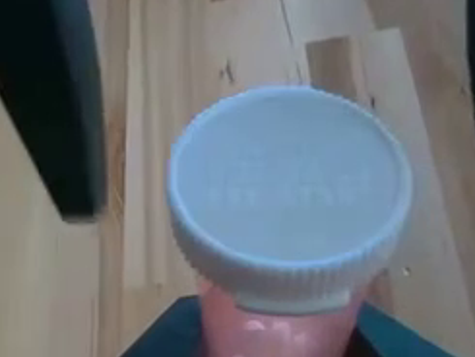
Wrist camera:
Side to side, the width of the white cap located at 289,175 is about 26 mm.
